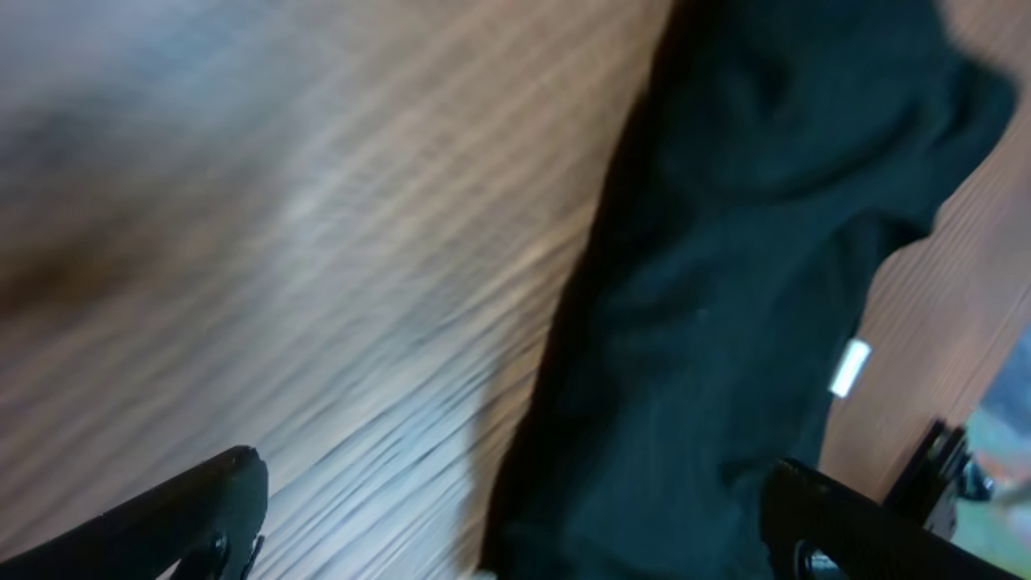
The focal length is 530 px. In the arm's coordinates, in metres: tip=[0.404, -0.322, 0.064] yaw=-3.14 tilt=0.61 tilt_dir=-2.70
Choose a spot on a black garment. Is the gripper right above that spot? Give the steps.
Black garment: pixel (817, 120)
Where the gripper would land: (381, 358)
Error right in the image: about 0.144 m
Error up in the image: about 0.075 m
Image right, in the arm's axes = (cos(yaw), sin(yaw)) = (cos(-3.14), sin(-3.14)) = (-1.000, -0.002)
Image up, in the arm's axes = (-sin(yaw), cos(yaw)) = (0.002, -1.000)
Move = error right * image right + error up * image up = 0.144 * (-1.000, -0.002) + 0.075 * (0.002, -1.000) = (-0.144, -0.075) m
Goal = tip + move = (0.404, -0.322) + (-0.144, -0.075) = (0.260, -0.397) m
Length of the move = sqrt((-0.144)^2 + (-0.075)^2) = 0.162 m
Lined up (within 0.02 m)? 0.162 >= 0.02, so no
